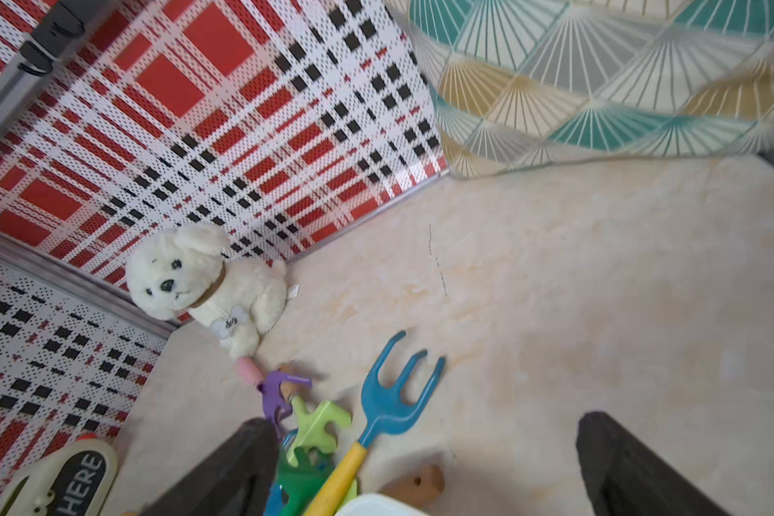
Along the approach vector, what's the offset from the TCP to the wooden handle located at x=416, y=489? 3.9 in
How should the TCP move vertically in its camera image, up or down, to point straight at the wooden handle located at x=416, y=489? down
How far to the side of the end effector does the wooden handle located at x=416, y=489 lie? 0.3 in left
